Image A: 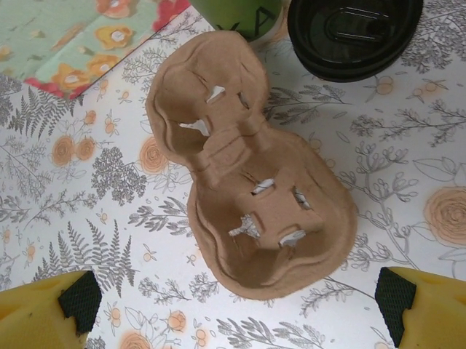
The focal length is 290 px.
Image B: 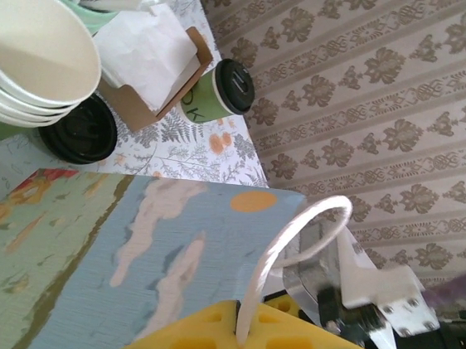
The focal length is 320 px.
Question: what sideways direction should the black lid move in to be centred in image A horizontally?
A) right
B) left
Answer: B

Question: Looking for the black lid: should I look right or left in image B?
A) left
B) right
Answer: A

